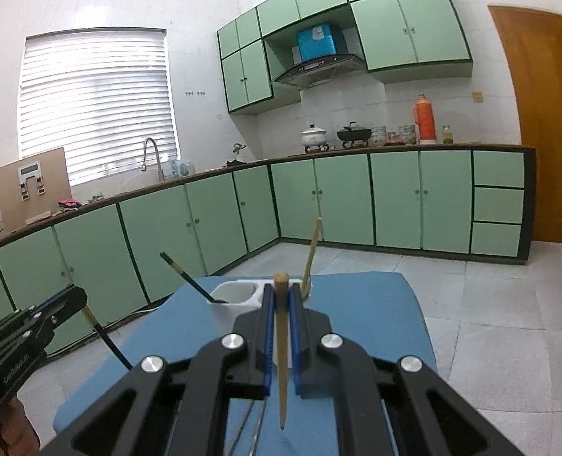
The point at (85, 160) and the point at (239, 410): which is further from the camera? Answer: the point at (85, 160)
The point at (215, 125) and the point at (415, 249): which is further from the camera? Answer: the point at (215, 125)
The point at (326, 75) and the point at (250, 400): which is further from the camera? Answer: the point at (326, 75)
What's the distance to the point at (168, 346) from the camera position? Answer: about 0.43 m
How far is it from the point at (326, 75) over to the point at (250, 400)? Answer: about 2.40 m
